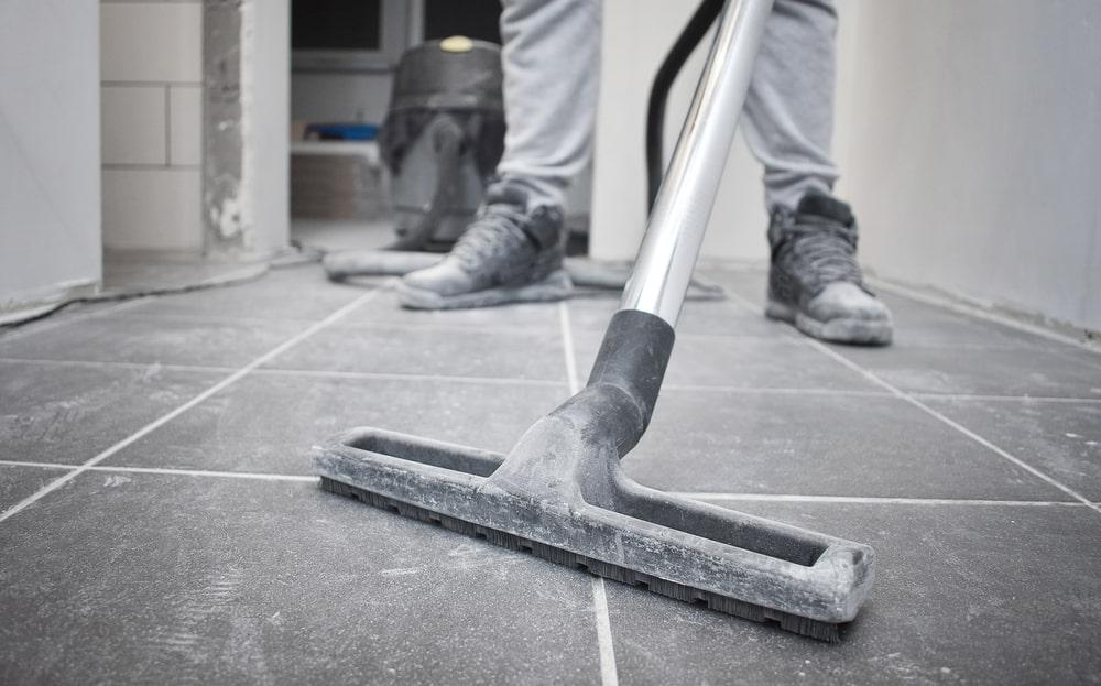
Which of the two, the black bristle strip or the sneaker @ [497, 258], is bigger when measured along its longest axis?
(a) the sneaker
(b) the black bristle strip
b
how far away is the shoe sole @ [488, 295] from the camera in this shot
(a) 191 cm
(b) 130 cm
a
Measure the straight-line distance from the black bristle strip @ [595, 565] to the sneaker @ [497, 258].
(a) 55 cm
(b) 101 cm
b
